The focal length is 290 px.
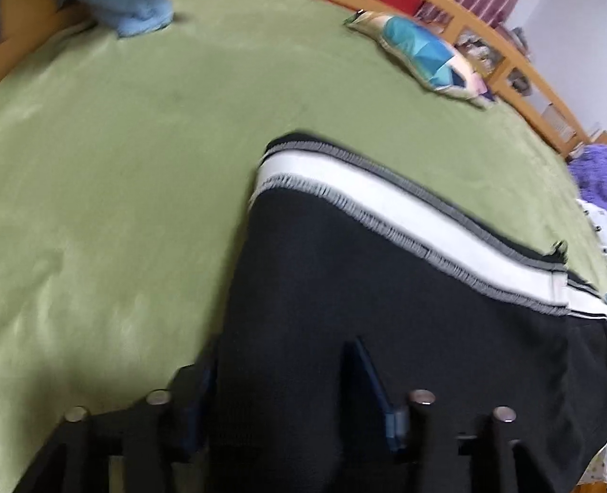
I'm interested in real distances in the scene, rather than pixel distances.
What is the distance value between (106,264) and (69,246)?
0.03 m

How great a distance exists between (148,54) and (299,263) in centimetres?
33.6

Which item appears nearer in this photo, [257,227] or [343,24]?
[257,227]

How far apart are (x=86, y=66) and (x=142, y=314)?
12.47 inches

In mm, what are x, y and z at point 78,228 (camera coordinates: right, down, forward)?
(-130, -13, 133)

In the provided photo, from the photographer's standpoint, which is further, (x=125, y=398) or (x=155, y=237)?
(x=155, y=237)

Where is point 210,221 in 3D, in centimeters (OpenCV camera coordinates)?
(-5.5, -1.5, 16.8)

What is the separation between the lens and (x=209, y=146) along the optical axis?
204mm

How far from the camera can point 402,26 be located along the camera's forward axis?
510 mm

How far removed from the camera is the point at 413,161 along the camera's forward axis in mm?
298

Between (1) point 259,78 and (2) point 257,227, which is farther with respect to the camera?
(1) point 259,78

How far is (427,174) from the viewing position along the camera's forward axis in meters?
0.29

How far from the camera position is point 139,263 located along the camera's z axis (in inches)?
5.44

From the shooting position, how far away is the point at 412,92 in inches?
17.77

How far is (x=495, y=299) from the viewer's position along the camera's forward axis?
17.9cm

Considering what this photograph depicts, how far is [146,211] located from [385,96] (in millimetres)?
375

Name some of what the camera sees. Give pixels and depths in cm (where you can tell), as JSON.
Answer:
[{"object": "green bed cover", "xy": [103, 221], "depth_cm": 14.2}, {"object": "wooden bed rail", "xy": [460, 7]}, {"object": "purple plush", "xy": [603, 173]}, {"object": "colourful pillow", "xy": [423, 55], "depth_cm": 48.1}]

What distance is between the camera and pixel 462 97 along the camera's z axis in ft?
1.82
